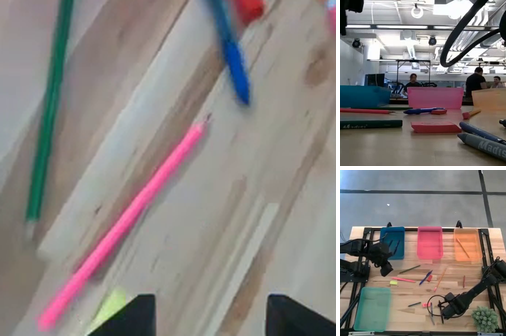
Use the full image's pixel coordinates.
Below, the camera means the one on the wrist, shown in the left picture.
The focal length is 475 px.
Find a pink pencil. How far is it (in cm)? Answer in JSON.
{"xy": [126, 221], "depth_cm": 29.8}
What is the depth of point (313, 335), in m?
0.083
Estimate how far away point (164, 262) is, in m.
0.313
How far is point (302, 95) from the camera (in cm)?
35.7
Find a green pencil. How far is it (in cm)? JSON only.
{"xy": [48, 94], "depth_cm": 28.3}
